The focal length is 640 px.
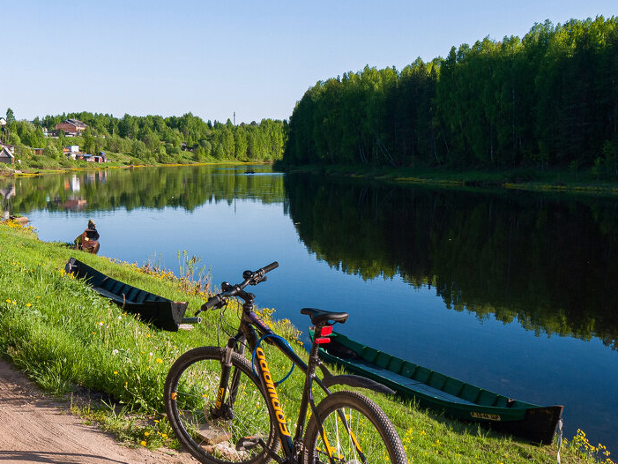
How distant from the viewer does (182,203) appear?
57385mm

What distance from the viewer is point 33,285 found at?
9264mm

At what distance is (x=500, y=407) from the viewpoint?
11177mm

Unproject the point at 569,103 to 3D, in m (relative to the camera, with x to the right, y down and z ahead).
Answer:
(24.76, -12.24, 65.85)

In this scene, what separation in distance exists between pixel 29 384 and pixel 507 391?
10.9 meters

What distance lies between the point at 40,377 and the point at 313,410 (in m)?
3.43

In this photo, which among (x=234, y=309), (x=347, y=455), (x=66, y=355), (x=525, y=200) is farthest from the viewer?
(x=525, y=200)

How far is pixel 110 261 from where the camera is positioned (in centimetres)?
2251

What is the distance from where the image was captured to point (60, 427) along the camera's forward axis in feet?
16.3

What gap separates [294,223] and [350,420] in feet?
132

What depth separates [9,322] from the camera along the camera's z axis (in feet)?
23.3

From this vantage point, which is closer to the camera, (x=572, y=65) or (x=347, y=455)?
(x=347, y=455)

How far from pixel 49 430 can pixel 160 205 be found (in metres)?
50.7

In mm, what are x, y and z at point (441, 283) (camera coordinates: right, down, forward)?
(4926, 1980, 24975)

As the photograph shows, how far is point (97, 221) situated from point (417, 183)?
1853 inches

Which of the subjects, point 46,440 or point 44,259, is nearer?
point 46,440

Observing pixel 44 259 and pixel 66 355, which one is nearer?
pixel 66 355

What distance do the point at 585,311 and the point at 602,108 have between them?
5078cm

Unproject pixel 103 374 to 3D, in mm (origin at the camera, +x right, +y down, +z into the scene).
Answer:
(-1913, 1329, 5775)

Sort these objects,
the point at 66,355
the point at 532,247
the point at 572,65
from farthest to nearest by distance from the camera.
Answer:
the point at 572,65 → the point at 532,247 → the point at 66,355

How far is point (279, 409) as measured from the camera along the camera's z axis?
13.0ft

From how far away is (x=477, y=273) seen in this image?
26.9 meters

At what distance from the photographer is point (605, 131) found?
65962 mm
